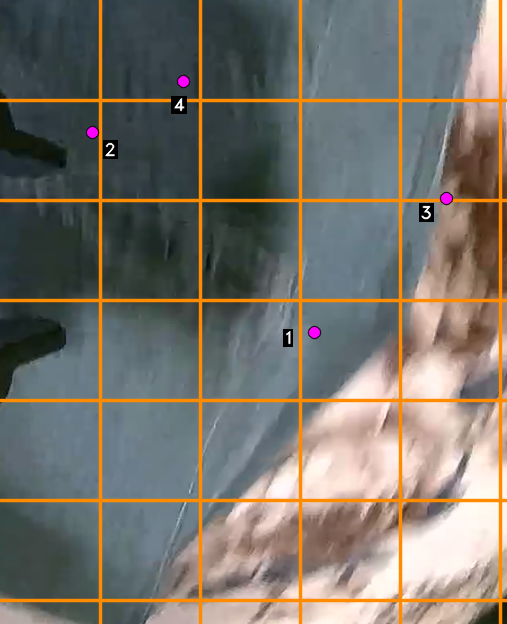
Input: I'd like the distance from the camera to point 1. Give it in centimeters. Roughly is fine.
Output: 20
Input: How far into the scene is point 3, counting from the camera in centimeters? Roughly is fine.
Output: 21
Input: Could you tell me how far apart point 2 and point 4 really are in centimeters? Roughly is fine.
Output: 3
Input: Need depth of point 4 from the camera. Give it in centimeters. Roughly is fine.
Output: 15
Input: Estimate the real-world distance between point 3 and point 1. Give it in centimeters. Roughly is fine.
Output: 8
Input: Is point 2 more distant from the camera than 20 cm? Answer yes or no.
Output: No
